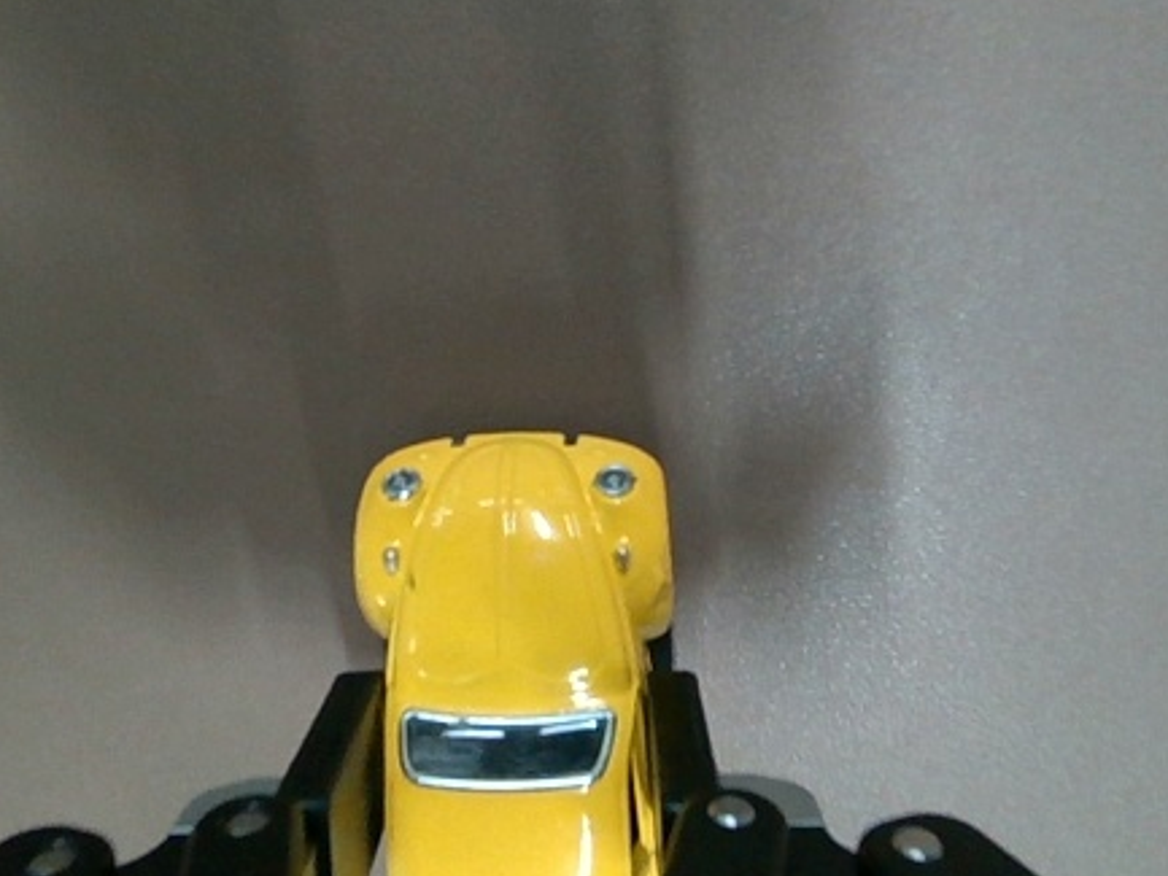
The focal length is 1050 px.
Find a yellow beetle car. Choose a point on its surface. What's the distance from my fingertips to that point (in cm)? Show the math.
Where the fingertips would meet: pixel (517, 721), depth ~ 16.4 cm
Yellow beetle car: pixel (511, 553), depth ~ 14.0 cm
Forward = object depth - fingertip depth = 14.0 - 16.4 = -2.4 cm
Right of the fingertips ~ 0.1 cm
Down from the fingertips ~ -3.1 cm
Distance = sqrt(forward**2 + right**2 + down**2) = sqrt((-2.4)**2 + 0.1**2 + (-3.1)**2) = 3.9 cm
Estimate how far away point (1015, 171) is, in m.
0.153
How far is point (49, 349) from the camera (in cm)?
16.8
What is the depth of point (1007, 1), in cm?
14.8
